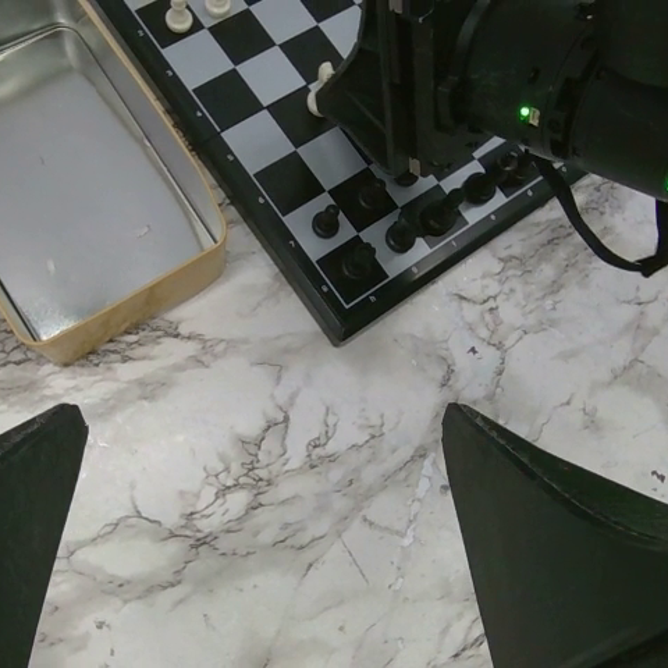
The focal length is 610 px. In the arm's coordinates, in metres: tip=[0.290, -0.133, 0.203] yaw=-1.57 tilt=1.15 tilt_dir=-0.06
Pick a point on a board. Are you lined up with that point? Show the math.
Board: pixel (230, 73)
Going straight down, the gripper lands at: (230, 470)
Offset right in the picture ≈ -0.007 m
Offset up in the picture ≈ 0.234 m
Picture right, in the arm's axes = (cos(yaw), sin(yaw)) = (cos(-1.57), sin(-1.57)) = (0.001, -1.000)
Picture up, in the arm's axes = (-sin(yaw), cos(yaw)) = (1.000, 0.001)
Move = offset right · picture right + offset up · picture up = -0.007 · (0.001, -1.000) + 0.234 · (1.000, 0.001) = (0.234, 0.007) m
Target = tip + move = (0.290, -0.133) + (0.234, 0.007) = (0.524, -0.126) m
Length of the move = √(0.234² + 0.007²) = 0.234 m
Lined up (within 0.02 m)? 0.234 ≥ 0.02, so no
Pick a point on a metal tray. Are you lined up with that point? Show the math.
Metal tray: pixel (61, 174)
Going straight down, the gripper lands at: (230, 470)
Offset right in the picture ≈ -0.102 m
Offset up in the picture ≈ 0.168 m
Picture right, in the arm's axes = (cos(yaw), sin(yaw)) = (cos(-1.57), sin(-1.57)) = (0.001, -1.000)
Picture up, in the arm's axes = (-sin(yaw), cos(yaw)) = (1.000, 0.001)
Move = offset right · picture right + offset up · picture up = -0.102 · (0.001, -1.000) + 0.168 · (1.000, 0.001) = (0.168, 0.102) m
Target = tip + move = (0.290, -0.133) + (0.168, 0.102) = (0.458, -0.031) m
Length of the move = √(0.168² + 0.102²) = 0.197 m
Lined up (within 0.02 m)? 0.197 ≥ 0.02, so no
